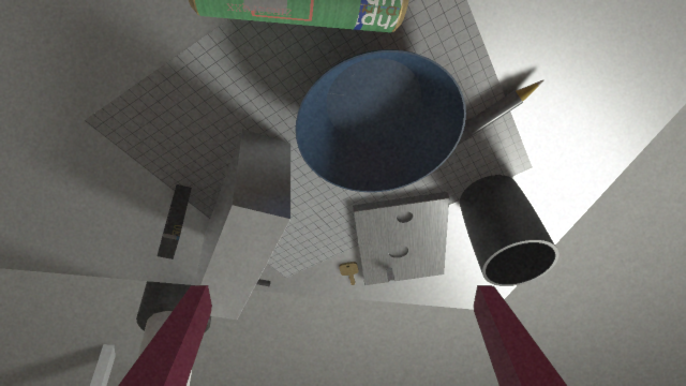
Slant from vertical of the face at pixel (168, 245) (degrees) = 90
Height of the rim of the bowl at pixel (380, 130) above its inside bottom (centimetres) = 4.0
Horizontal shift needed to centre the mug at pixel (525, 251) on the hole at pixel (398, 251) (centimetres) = 11.8
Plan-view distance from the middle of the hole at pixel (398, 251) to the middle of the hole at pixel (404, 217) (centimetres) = 5.9
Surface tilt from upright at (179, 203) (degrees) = 0
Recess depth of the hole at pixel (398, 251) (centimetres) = 0.3
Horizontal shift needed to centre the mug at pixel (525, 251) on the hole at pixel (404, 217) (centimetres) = 9.3
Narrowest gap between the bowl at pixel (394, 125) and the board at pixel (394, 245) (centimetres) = 7.2
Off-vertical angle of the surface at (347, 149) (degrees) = 36
